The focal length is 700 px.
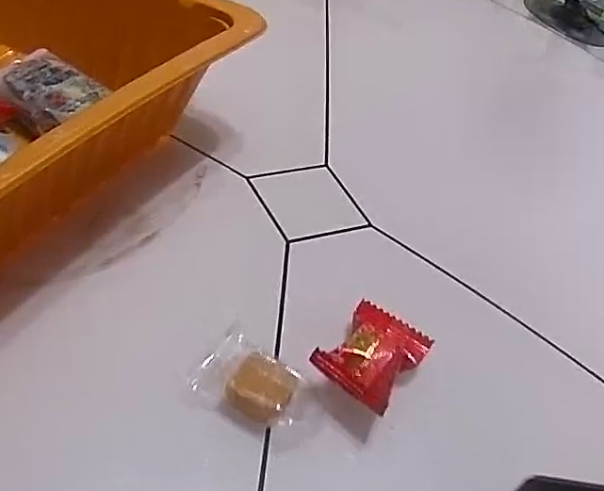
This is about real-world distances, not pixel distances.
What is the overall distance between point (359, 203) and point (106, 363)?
153 millimetres

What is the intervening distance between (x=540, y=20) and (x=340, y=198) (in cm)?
37.6

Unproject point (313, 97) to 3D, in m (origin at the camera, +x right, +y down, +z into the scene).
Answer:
(0.008, -0.087, 0.407)

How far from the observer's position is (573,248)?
1.196 feet

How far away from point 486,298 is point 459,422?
2.90 inches

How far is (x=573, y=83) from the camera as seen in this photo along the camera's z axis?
0.518 meters

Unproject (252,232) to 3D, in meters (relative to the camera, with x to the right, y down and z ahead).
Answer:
(-0.022, -0.006, 0.314)

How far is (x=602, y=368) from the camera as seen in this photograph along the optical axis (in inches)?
12.09

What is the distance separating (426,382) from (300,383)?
0.053 meters

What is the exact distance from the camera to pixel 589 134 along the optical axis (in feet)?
1.518

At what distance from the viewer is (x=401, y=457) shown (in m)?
0.249

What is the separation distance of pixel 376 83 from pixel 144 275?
0.222m

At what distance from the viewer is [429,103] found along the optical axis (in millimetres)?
433

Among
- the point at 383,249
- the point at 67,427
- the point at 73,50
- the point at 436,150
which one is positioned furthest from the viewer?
the point at 436,150

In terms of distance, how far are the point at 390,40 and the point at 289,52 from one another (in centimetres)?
8.6

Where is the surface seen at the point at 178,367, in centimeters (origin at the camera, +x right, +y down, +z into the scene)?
(-4.6, 4.5, 25.5)

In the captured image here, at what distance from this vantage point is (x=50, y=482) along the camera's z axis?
211 millimetres

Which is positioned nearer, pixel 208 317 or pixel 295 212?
pixel 208 317

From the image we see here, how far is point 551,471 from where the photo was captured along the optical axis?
0.260 metres

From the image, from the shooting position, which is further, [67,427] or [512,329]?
[512,329]

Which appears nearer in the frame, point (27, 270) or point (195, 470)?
point (195, 470)

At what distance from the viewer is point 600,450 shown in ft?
0.897

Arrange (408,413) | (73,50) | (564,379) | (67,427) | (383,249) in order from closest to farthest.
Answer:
1. (67,427)
2. (408,413)
3. (564,379)
4. (383,249)
5. (73,50)
